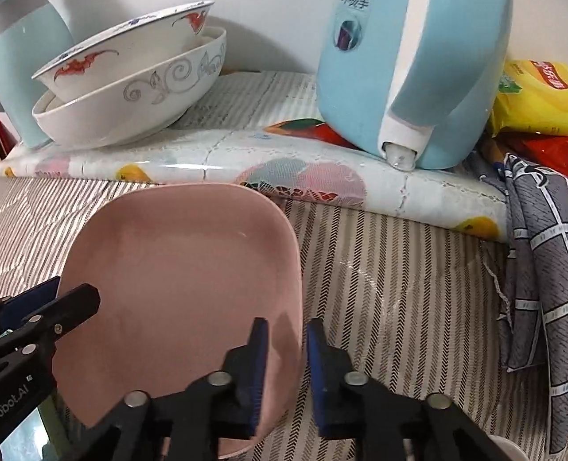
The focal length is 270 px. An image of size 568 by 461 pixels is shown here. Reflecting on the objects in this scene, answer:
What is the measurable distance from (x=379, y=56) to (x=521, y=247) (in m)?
0.142

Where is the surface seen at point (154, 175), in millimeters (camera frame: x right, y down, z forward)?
(-90, -40, 175)

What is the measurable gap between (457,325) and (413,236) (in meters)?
0.065

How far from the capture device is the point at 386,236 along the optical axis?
0.166 meters

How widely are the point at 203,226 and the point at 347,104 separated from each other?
127 millimetres

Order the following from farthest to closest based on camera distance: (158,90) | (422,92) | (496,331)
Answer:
(158,90)
(496,331)
(422,92)

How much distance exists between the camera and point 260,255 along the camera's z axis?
14.6 centimetres

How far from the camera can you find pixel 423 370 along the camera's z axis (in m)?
0.123

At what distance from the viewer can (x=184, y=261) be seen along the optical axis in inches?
5.93

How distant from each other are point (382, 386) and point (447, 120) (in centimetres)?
15.5

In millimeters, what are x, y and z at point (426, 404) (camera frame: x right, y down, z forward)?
(40, 47, 56)

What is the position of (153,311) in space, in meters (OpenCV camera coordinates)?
(-0.075, 0.045, 0.137)

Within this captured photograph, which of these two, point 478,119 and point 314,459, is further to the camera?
point 478,119

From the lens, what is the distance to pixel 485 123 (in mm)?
158

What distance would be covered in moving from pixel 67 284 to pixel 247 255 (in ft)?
0.379

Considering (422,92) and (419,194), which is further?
(419,194)

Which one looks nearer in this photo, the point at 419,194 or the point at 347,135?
the point at 419,194

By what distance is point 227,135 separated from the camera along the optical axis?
0.625ft

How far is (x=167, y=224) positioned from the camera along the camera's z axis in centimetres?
15.6

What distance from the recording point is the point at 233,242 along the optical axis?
152mm

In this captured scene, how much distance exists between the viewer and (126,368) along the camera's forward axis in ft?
0.396

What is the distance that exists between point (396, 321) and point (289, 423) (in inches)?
3.18

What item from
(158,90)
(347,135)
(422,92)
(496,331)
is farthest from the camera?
(347,135)
